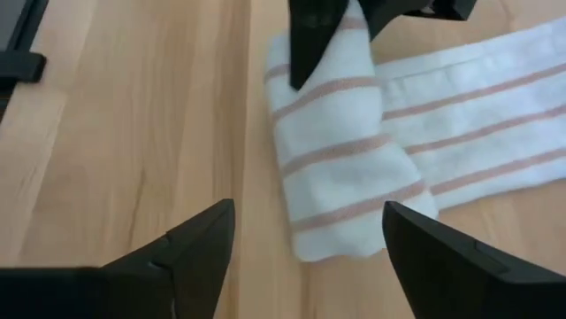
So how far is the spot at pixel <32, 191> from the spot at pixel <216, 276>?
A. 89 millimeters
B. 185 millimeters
B
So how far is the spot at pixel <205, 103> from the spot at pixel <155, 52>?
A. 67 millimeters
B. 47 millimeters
A
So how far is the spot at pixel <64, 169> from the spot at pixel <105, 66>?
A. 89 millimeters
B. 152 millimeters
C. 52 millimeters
A
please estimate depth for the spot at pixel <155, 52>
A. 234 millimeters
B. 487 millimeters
A
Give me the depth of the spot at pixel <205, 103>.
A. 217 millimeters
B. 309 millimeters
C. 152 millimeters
A
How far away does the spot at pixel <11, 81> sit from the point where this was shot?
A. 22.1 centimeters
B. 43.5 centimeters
A
